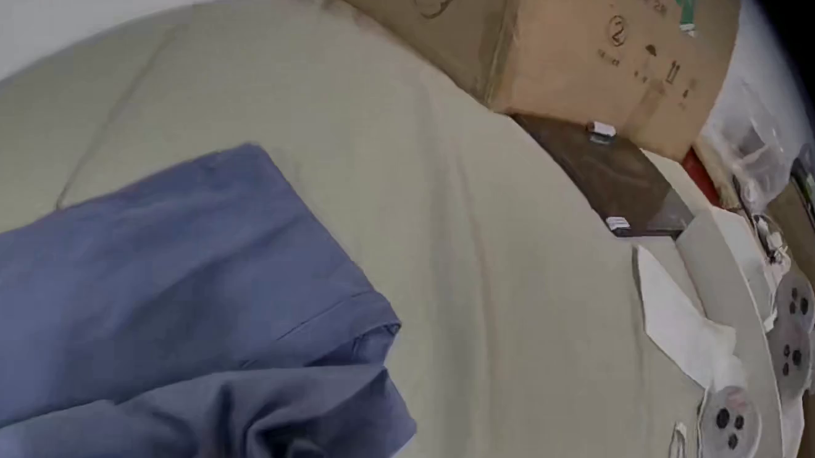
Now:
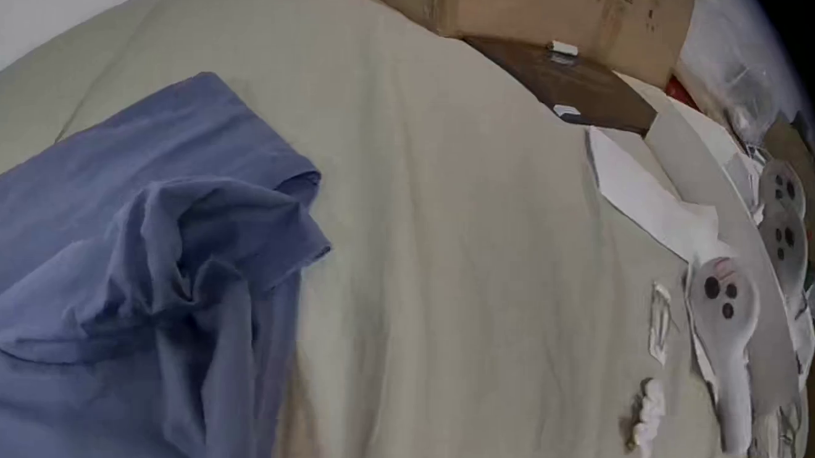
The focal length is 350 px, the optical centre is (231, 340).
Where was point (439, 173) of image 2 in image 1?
[515, 322]
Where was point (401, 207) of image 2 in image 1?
[479, 371]
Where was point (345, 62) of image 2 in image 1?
[405, 147]
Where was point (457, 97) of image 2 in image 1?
[524, 209]
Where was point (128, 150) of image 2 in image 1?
[153, 245]
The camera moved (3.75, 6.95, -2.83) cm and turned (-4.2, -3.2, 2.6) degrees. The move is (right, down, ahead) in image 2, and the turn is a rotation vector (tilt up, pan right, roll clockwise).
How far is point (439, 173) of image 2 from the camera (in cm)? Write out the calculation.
Match in image 1: (515, 322)
Lens distortion: too large to triangulate
Depth by eye ≈ 16.4 cm
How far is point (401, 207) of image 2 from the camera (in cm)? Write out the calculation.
Match in image 1: (479, 371)
Lens distortion: too large to triangulate
Depth by eye ≈ 16.2 cm
